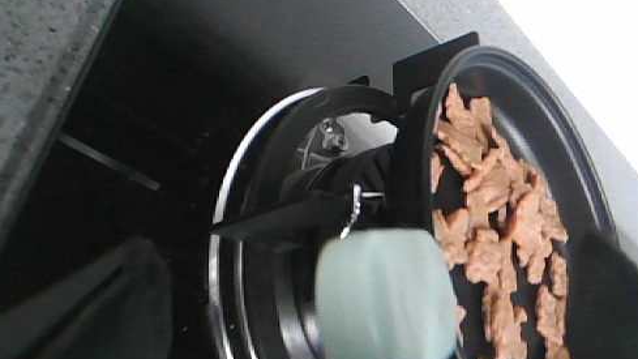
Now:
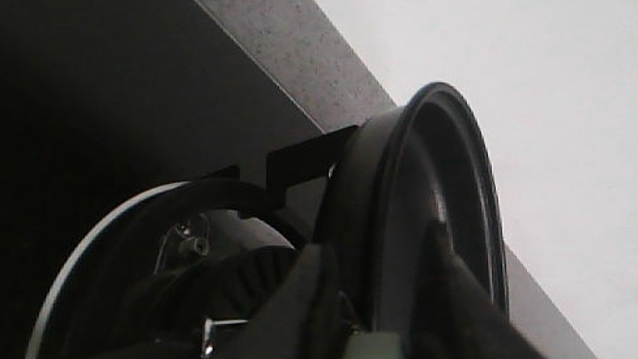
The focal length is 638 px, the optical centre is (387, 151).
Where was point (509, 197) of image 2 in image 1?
[632, 110]
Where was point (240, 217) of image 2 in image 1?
[372, 120]
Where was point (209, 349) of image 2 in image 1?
[358, 209]
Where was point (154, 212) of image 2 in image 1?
[303, 109]
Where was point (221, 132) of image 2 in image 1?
[351, 45]
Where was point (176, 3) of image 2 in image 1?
out of view
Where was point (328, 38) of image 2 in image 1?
out of view
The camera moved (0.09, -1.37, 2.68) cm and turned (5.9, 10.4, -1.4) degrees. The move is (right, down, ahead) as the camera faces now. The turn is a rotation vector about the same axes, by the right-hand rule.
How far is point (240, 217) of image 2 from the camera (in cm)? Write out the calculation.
In image 1: (372, 120)
Lens distortion: small
Corrected for the turn = (372, 120) rotated by (-5.9, -10.4, 1.4) degrees = (254, 184)
Parallax in y = 184 - 217 = -33 px
Pixels from centre = 184 - 151 = 33 px
Depth = (focal length × move down - pixels from centre × move ahead) / parallax = (638 × (-1.37) - 33 × 2.68) / (-33) = (-874.06 - 88.44) / (-33) = -962.5 / (-33) = 29.2 cm
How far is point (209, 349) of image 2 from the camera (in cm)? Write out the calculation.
In image 1: (358, 209)
Lens distortion: small
Corrected for the turn = (358, 209) rotated by (-5.9, -10.4, 1.4) degrees = (236, 276)
Parallax in y = 276 - 349 = -73 px
Pixels from centre = 276 - 151 = 125 px
Depth = (focal length × move down - pixels from centre × move ahead) / parallax = (638 × (-1.37) - 125 × 2.68) / (-73) = (-874.06 - 335) / (-73) = -1209.06 / (-73) = 16.6 cm
